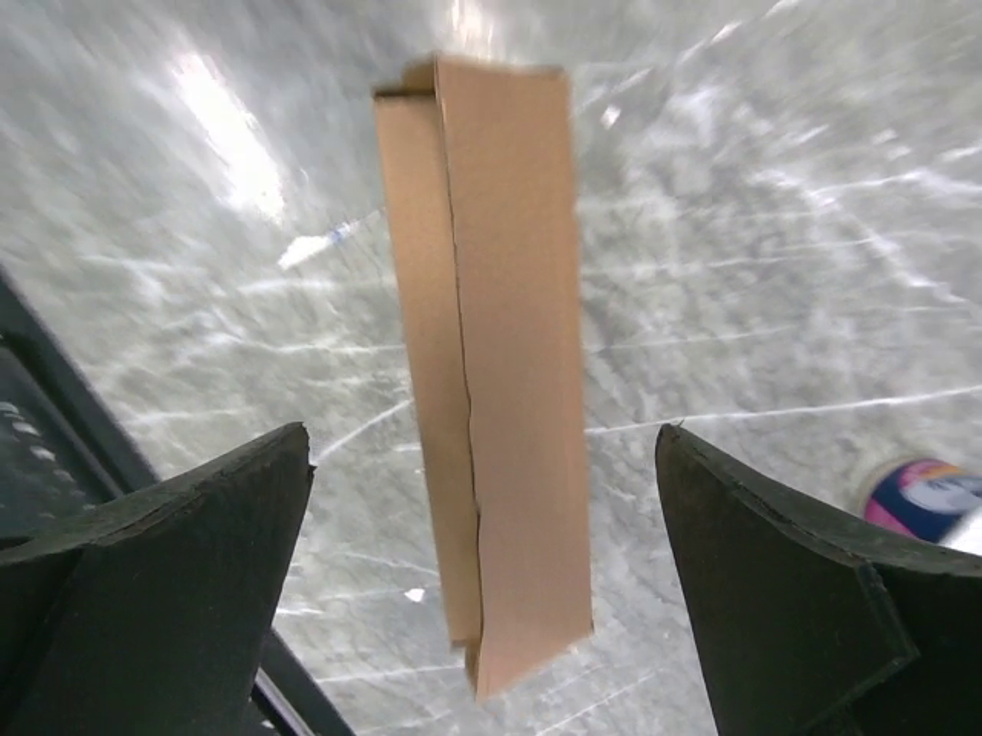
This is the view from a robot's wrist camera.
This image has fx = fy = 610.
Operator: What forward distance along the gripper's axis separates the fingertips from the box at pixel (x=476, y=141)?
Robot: 0.042 m or so.
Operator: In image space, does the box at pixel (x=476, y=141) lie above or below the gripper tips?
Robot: In the image, the box at pixel (x=476, y=141) is above the gripper tips.
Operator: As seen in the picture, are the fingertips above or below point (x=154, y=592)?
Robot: The fingertips appear above point (x=154, y=592) in the picture.
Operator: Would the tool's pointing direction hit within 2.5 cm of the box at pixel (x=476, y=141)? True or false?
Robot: False
